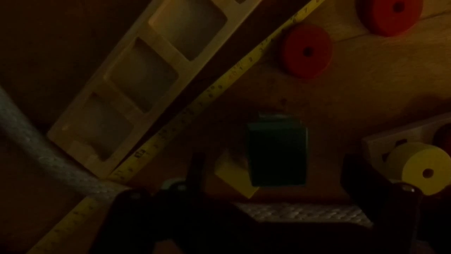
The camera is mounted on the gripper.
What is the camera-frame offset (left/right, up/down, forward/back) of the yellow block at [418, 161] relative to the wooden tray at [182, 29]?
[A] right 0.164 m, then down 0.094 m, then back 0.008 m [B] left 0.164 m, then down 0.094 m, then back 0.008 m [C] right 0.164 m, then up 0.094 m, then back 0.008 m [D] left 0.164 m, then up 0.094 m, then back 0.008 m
A
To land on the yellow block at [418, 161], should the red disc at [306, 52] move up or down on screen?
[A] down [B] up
A
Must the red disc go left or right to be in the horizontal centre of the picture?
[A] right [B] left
B
